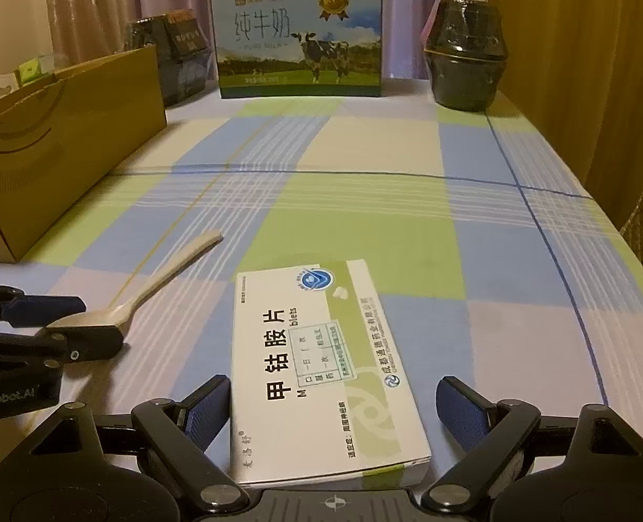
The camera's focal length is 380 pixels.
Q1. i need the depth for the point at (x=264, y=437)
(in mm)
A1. 124 millimetres

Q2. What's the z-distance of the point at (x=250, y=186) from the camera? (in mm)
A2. 351 millimetres

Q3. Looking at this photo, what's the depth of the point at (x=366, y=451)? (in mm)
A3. 123 millimetres

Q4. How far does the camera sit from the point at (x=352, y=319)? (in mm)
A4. 176 millimetres

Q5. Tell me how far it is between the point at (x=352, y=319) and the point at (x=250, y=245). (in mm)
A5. 124 millimetres

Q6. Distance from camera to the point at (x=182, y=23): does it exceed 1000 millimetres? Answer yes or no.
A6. No

